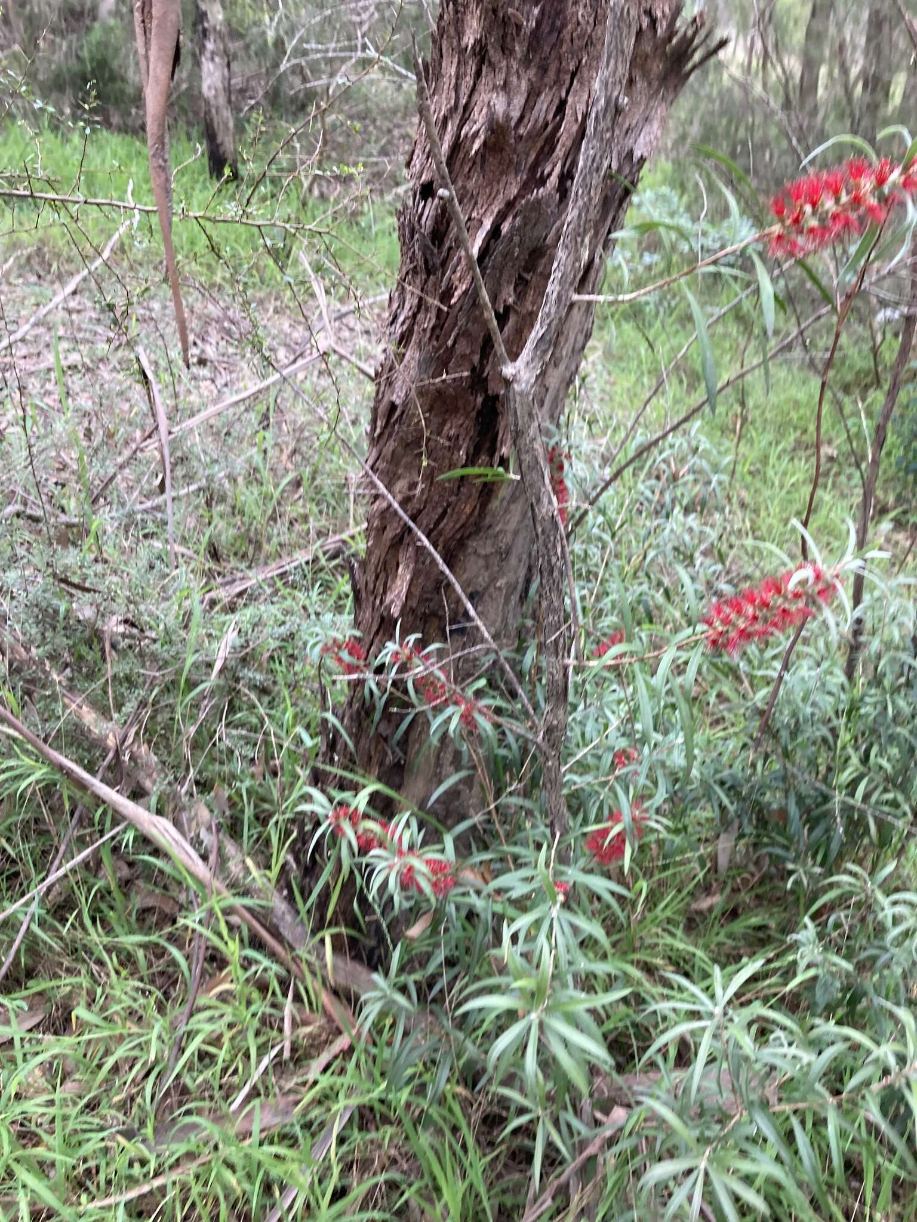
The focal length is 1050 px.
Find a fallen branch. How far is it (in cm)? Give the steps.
Position in the image: (162, 445)
Edge pixels: (139, 345), (174, 567)
Apparent span = √((174 - 139)² + (567 - 345)²) = 225 px
Real span ≈ 30.2 cm
Depth = focal length × real span / apparent span = 1050 × 30.2 / 225 = 140.9 cm
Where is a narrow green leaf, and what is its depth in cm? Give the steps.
Position in the image: (704, 349)
Edge pixels: (686, 285), (714, 412)
Apparent span = √((714 - 686)² + (412 - 285)²) = 130 px
Real span ≈ 9.6 cm
Depth = focal length × real span / apparent span = 1050 × 9.6 / 130 = 77.5 cm
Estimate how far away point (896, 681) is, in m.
1.215
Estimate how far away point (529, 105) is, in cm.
94.5
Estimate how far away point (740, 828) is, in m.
1.291
